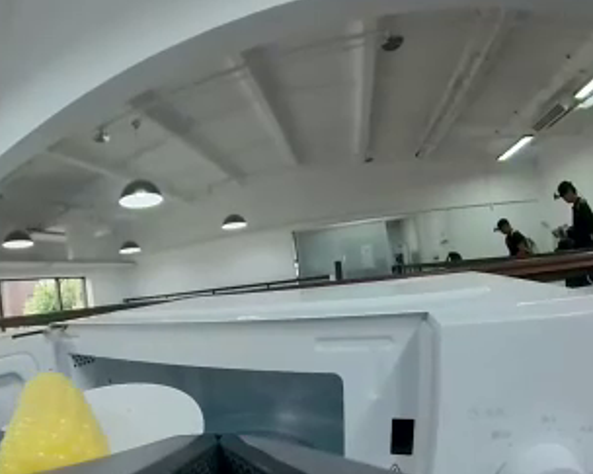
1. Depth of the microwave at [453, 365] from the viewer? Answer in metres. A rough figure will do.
0.1 m
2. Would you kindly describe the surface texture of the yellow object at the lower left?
It has a bumpy surface that resembles kernels on a corn cob.
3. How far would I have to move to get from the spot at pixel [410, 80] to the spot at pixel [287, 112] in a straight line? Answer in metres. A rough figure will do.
1.6 m
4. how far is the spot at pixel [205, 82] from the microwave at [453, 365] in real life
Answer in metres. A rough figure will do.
3.7 m
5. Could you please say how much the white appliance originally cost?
I'm afraid I can't tell its price from the photo.
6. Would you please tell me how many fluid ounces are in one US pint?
One US pint contains 16 US fluid ounces.
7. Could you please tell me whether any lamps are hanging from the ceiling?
Yes, there are.
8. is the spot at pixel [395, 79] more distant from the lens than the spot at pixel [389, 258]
Nope
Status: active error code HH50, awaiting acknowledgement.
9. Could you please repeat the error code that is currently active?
HH50
